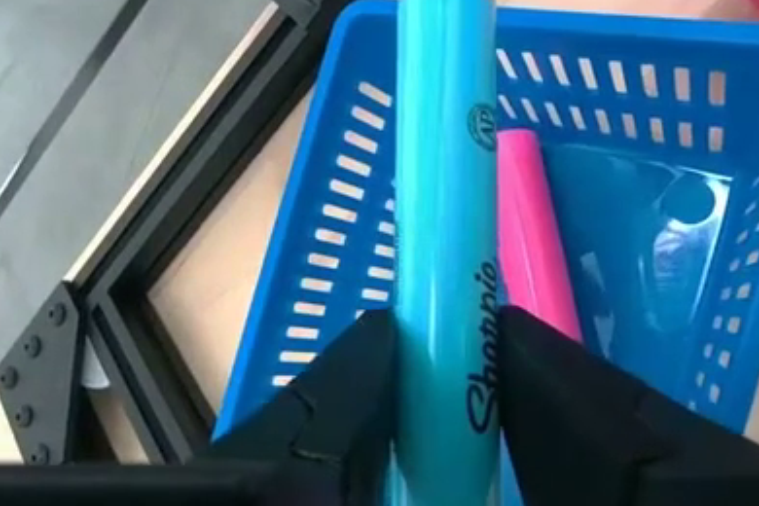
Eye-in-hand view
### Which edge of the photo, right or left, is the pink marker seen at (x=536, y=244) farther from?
left

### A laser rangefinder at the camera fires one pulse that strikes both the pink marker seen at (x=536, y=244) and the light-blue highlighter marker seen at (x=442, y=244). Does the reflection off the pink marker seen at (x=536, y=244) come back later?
yes

